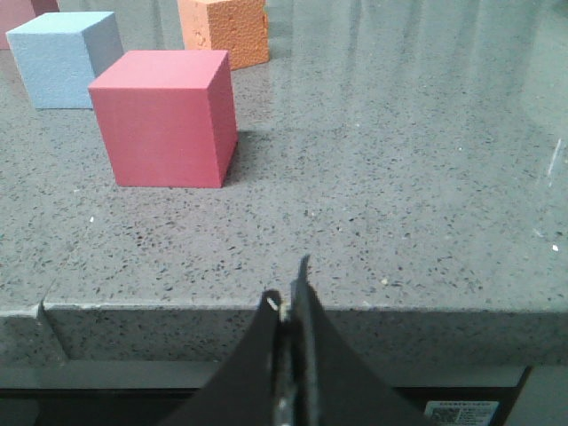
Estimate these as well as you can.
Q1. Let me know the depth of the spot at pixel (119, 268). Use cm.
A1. approximately 20.1 cm

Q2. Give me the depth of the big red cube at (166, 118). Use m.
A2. approximately 0.228 m

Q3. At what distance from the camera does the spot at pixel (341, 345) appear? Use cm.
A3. approximately 8.4 cm

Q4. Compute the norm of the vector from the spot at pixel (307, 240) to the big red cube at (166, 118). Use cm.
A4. approximately 9.7 cm

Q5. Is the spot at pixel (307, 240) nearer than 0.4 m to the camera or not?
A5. yes

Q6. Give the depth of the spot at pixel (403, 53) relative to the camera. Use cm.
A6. approximately 43.6 cm

